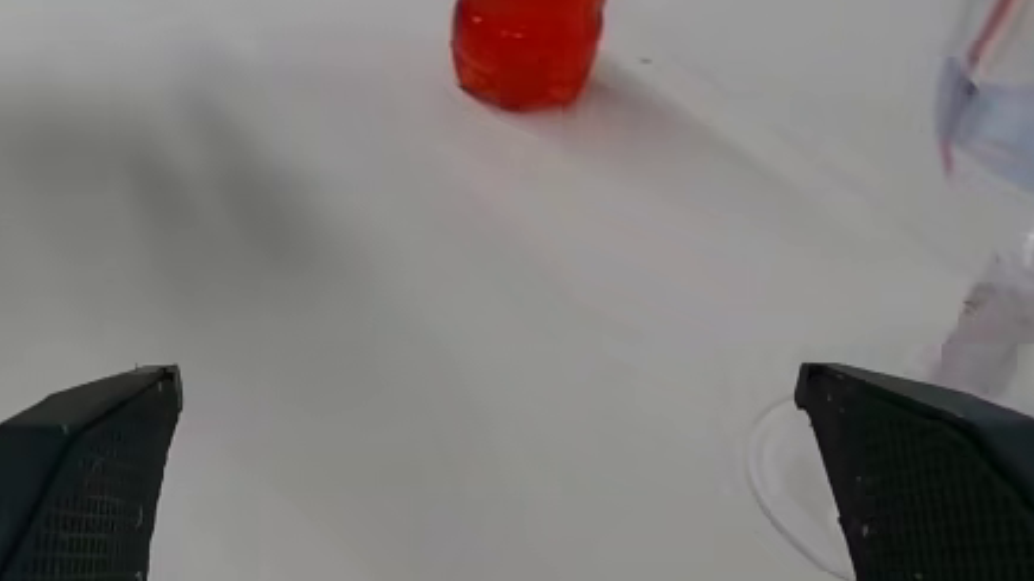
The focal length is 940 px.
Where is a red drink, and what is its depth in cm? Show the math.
Position in the image: (530, 22)
Opposite edges: (456, 9), (600, 24)
Apparent size = √((600 − 456)² + (24 − 9)²) = 145 px
Real size ≈ 5.8 cm
Distance = focal length × real size ÷ apparent size = 940 × 5.8 ÷ 145 = 37.6 cm
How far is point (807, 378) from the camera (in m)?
0.10
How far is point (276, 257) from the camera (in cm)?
29.6
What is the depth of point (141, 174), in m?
0.33
